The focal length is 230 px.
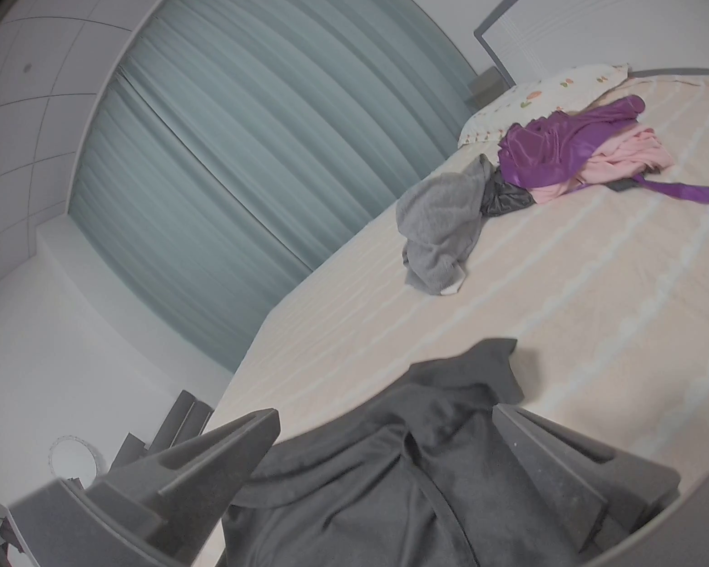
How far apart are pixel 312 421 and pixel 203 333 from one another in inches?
91.21

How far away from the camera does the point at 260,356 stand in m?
0.903

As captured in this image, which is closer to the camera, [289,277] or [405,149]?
[405,149]

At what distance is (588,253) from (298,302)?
1040 millimetres

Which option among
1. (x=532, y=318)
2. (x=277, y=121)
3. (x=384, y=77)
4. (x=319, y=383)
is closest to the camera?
(x=532, y=318)

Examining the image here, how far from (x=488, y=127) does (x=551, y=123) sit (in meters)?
0.591

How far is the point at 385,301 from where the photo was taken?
45.3 cm

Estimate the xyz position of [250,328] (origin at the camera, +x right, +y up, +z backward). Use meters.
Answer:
(-0.944, -0.397, -2.041)

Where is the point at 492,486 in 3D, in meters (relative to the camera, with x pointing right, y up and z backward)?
(0.097, -0.147, -0.117)

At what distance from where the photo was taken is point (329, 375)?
408 millimetres

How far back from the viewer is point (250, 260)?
1723 millimetres

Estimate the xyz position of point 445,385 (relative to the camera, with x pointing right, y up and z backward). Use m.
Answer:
(0.073, -0.083, -0.173)

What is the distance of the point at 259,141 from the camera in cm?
133.9

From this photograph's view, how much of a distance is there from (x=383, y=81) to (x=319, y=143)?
544 mm

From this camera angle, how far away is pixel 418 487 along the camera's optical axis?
155 mm

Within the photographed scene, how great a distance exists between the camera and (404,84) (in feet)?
3.771

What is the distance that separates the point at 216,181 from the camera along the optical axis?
1463 millimetres

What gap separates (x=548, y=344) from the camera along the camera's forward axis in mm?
164

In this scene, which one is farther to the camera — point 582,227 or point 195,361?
point 195,361

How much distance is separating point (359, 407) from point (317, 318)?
16.41 inches

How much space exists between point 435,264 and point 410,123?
132.8cm

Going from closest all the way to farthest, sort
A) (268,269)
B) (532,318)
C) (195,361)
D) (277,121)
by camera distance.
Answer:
(532,318)
(277,121)
(268,269)
(195,361)

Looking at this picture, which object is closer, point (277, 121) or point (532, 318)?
point (532, 318)
